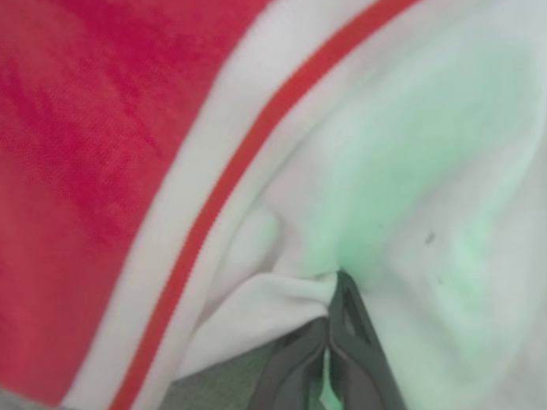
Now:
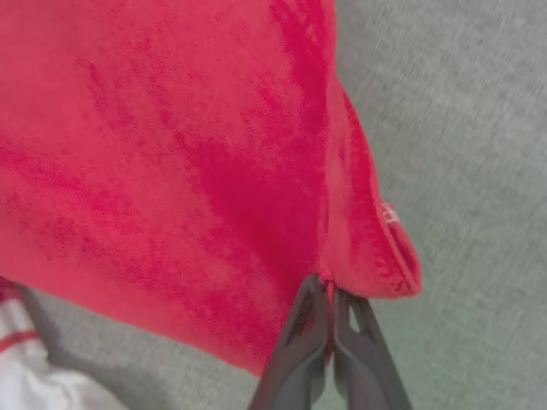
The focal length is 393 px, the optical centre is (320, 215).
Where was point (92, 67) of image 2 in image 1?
out of view
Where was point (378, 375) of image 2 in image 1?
on the gripper
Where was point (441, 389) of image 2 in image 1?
out of view
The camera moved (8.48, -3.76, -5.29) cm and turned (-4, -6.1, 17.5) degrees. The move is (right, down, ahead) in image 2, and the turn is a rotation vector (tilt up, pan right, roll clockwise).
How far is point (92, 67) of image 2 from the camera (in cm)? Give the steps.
In image 1: out of view, so can't triangulate
Depth: about 11.9 cm
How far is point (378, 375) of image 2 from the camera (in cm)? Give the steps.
In image 1: it moves with the camera, so can't triangulate
Depth: about 6.8 cm
